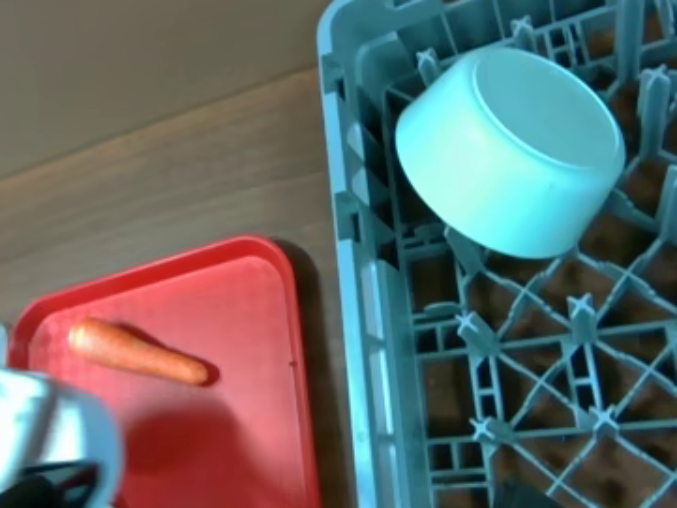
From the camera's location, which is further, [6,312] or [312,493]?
[6,312]

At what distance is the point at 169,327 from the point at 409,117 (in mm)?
266

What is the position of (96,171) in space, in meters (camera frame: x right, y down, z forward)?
(-0.237, -0.081, 0.577)

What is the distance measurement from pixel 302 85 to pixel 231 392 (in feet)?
0.84

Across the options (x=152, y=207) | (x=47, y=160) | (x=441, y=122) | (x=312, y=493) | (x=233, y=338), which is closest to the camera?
(x=441, y=122)

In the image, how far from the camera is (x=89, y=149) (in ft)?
1.93

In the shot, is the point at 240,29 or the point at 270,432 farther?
the point at 240,29

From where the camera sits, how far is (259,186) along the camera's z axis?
49.6 cm

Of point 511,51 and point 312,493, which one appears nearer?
point 511,51

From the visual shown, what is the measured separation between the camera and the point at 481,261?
372 mm

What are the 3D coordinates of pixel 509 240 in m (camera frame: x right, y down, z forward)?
(0.083, -0.006, 0.312)

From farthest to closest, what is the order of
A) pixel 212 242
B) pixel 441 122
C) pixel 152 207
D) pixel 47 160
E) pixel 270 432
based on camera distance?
1. pixel 47 160
2. pixel 152 207
3. pixel 212 242
4. pixel 270 432
5. pixel 441 122

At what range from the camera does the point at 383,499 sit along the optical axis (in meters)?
0.30

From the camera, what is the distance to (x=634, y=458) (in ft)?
1.11

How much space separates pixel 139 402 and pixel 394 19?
34.2cm

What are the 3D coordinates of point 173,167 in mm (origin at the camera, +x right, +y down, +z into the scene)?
(-149, -78, 538)

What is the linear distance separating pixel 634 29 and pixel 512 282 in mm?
149

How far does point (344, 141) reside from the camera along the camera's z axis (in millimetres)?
361

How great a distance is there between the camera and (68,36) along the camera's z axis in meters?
0.45

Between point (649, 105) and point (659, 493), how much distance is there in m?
0.20

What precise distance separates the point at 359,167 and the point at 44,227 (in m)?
0.37

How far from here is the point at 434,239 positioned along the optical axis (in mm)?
406

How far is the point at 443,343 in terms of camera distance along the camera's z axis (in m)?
0.39
